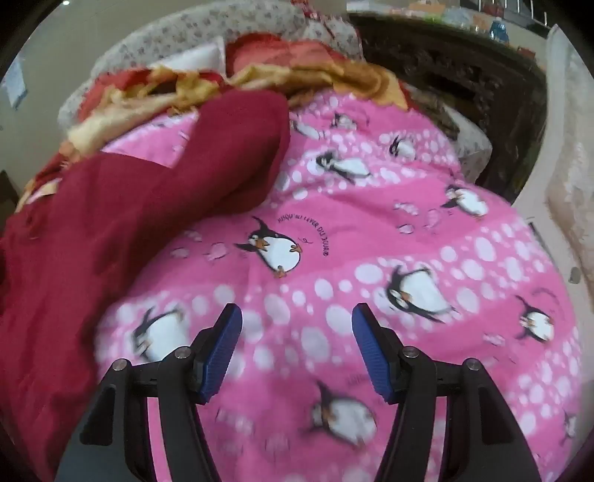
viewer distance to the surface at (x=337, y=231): 0.18 m
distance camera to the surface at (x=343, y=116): 0.33 m
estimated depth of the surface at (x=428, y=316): 0.13 m
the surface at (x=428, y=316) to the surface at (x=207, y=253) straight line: 0.16 m
